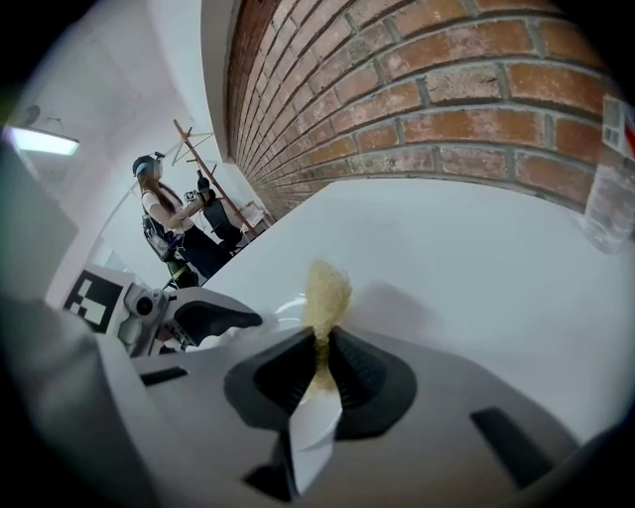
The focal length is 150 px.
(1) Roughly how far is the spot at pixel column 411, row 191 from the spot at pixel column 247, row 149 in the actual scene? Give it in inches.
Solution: I get 51.6 inches.
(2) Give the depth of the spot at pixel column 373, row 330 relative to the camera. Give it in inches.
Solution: The camera is 4.5 inches from the spot at pixel column 373, row 330.
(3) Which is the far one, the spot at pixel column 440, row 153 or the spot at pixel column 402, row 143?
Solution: Looks like the spot at pixel column 402, row 143.
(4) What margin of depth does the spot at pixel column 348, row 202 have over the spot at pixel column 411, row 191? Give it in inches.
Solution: It's 3.1 inches farther away.
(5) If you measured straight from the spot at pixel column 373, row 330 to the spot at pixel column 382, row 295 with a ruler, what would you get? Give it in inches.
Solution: Around 1.4 inches, point to point.
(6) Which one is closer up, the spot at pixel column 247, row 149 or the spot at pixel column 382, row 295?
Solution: It looks like the spot at pixel column 382, row 295 is nearer.
